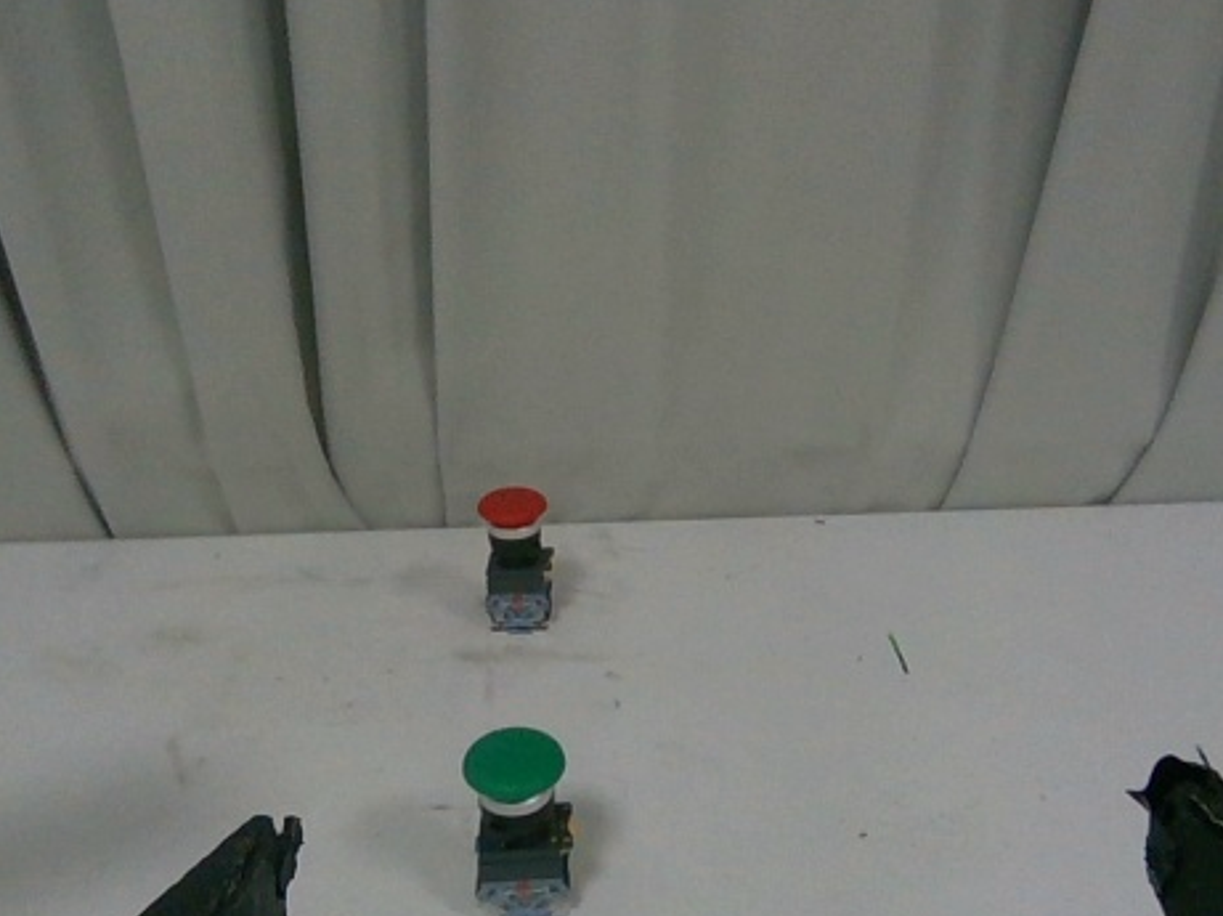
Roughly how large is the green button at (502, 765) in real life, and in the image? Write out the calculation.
Real size ≈ 3.7 cm
Edge pixels: (462, 765), (563, 765)
Apparent size = 563 - 462 = 101 px
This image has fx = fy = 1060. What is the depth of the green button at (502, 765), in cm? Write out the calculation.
Depth = focal length · real size / apparent size = 1060 · 3.7 / 101 = 38.8 cm
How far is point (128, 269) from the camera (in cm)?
60.3
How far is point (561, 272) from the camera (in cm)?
60.6
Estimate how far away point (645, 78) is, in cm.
55.1
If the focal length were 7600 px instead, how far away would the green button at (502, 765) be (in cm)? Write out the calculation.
Depth = focal length · real size / apparent size = 7600 · 3.7 / 101 = 278.4 cm
